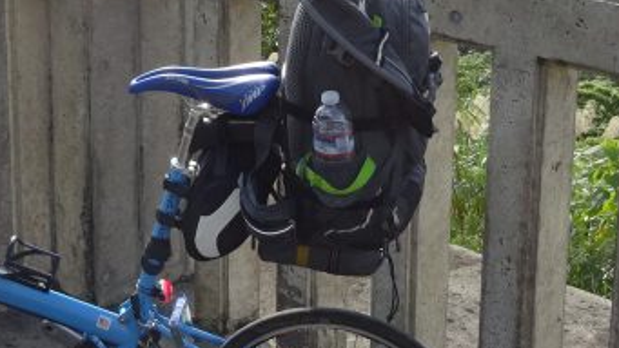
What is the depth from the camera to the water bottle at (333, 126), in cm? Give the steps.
Edge pixels: (330, 90), (335, 163)
True size across the view ≈ 17.0 cm
Apparent size = √((335 − 330)² + (163 − 90)²) = 73 px
Focal length ≈ 1330 px
Distance = focal length × true size / apparent size = 1330 × 17.0 / 73 = 309.7 cm
